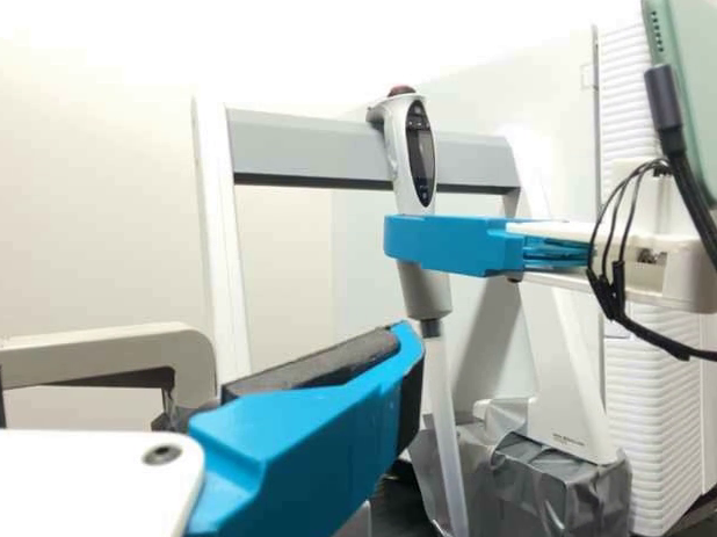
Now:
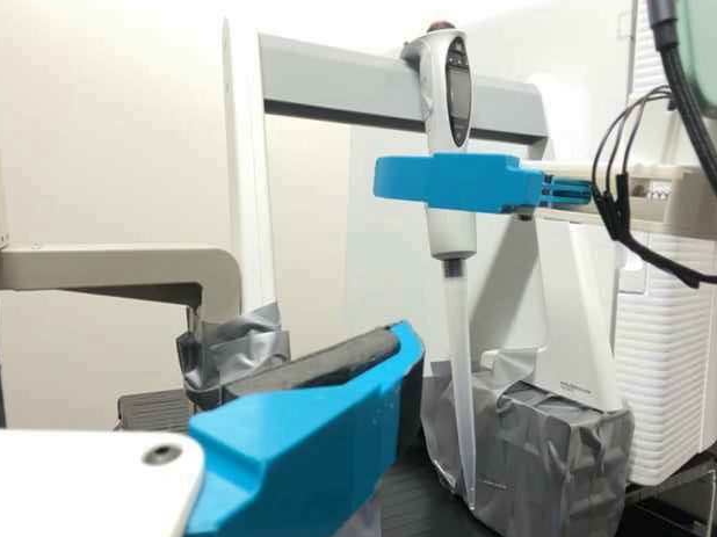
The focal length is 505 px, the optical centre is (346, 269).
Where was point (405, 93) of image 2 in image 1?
[371, 155]
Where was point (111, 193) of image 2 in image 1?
[97, 253]
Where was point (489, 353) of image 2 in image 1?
[480, 403]
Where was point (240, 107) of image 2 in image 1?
[210, 184]
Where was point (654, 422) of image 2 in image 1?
[652, 472]
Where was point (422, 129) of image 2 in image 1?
[391, 188]
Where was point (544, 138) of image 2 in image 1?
[517, 188]
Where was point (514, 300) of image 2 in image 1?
[502, 348]
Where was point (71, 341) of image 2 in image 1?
[60, 406]
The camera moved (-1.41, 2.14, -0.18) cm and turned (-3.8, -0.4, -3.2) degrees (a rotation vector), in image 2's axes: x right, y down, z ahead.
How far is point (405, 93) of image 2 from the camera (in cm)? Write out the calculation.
Match in image 1: (371, 155)
Lens distortion: small
Corrected for the turn = (371, 155) rotated by (3.8, 0.4, 3.2) degrees = (382, 121)
Shift in y = 121 − 93 = 28 px
Pixels from centre = 121 − 269 = -148 px
Depth = (focal length × move down − pixels from centre × move ahead) ÷ shift = (505 × 2.14 − (-148) × (-0.18)) ÷ 28 = (1080.7 − 26.64) ÷ 28 = 1054.06 ÷ 28 = 37.6 cm
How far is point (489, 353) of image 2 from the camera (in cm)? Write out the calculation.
Match in image 1: (480, 403)
Lens distortion: small
Corrected for the turn = (480, 403) rotated by (3.8, 0.4, 3.2) degrees = (475, 375)
Shift in y = 375 − 353 = 22 px
Pixels from centre = 375 − 269 = 106 px
Depth = (focal length × move down − pixels from centre × move ahead) ÷ shift = (505 × 2.14 − 106 × (-0.18)) ÷ 22 = (1080.7 − (-19.08)) ÷ 22 = 1099.78 ÷ 22 = 50.0 cm
